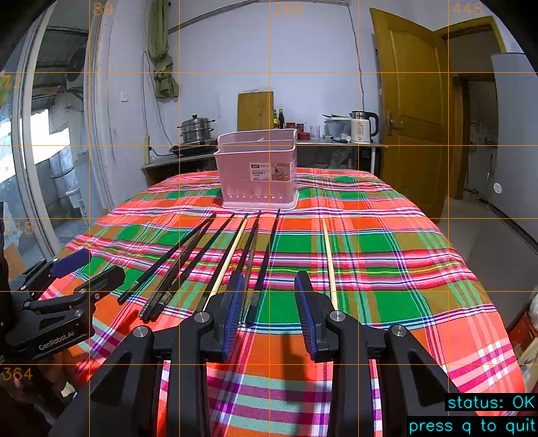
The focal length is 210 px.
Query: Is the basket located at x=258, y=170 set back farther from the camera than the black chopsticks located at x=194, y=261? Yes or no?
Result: yes
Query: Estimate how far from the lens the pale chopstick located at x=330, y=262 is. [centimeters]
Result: 23.1
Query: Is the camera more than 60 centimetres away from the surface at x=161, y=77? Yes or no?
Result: yes
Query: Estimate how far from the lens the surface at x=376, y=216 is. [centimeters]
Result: 31.7
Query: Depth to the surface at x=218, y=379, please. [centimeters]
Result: 11.7
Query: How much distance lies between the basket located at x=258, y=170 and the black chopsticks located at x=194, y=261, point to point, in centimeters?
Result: 19.3
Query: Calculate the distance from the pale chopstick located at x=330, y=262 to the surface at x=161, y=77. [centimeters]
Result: 203.3
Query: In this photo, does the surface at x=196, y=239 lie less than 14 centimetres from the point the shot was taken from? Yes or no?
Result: no
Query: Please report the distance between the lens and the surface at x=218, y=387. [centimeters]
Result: 11.2
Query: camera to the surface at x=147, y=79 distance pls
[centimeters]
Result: 118.9
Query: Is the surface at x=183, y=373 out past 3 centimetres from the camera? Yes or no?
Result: yes
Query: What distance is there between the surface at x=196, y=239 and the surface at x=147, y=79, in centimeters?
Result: 178.0
